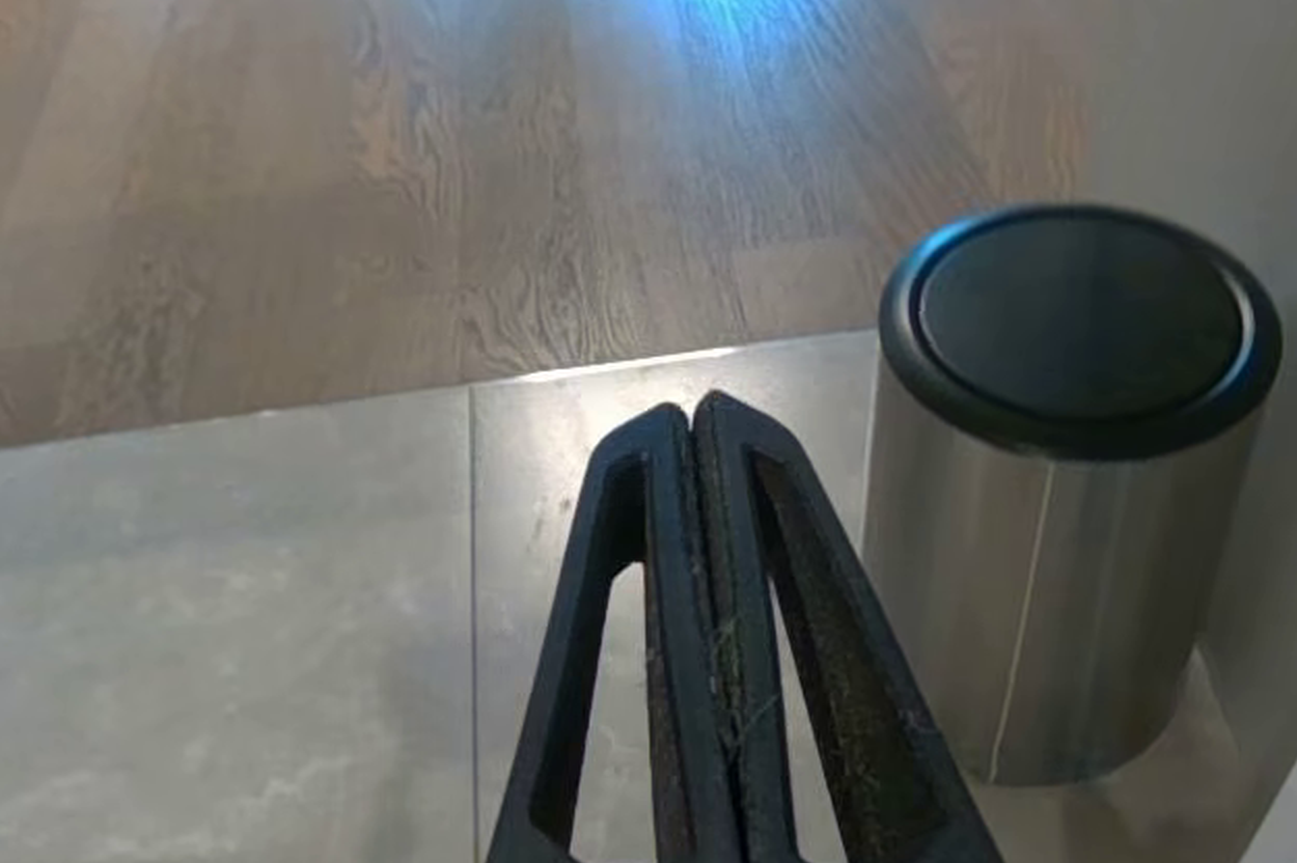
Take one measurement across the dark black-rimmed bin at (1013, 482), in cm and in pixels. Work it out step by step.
Real size ≈ 19.3 cm
Endpoints: (873, 440), (1222, 545)
Apparent size = √((1222 − 873)² + (545 − 440)²) = 364 px
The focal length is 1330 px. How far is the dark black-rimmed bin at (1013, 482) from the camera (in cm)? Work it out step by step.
Depth = focal length × real size / apparent size = 1330 × 19.3 / 364 = 70.5 cm
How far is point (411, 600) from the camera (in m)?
0.974
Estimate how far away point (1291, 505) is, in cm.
71.8
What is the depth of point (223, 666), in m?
0.957
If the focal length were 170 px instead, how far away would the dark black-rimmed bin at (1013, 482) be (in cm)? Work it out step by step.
Depth = focal length × real size / apparent size = 170 × 19.3 / 364 = 9.0 cm
